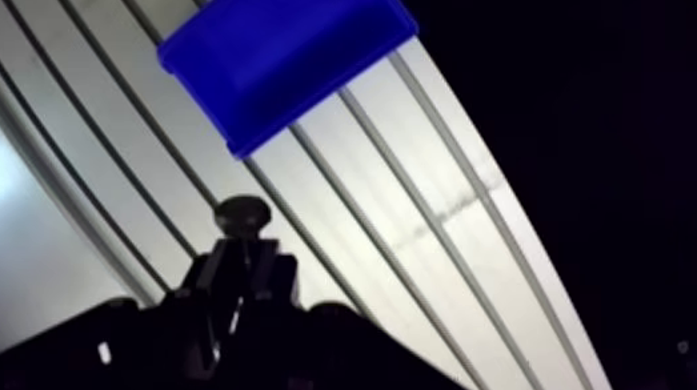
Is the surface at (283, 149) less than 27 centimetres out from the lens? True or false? False.
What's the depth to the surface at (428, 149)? Approximately 42.3 centimetres.
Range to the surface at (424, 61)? Approximately 40.1 centimetres.
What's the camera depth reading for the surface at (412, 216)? Approximately 44.3 centimetres.
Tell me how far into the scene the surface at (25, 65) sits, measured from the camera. Approximately 40.2 centimetres.
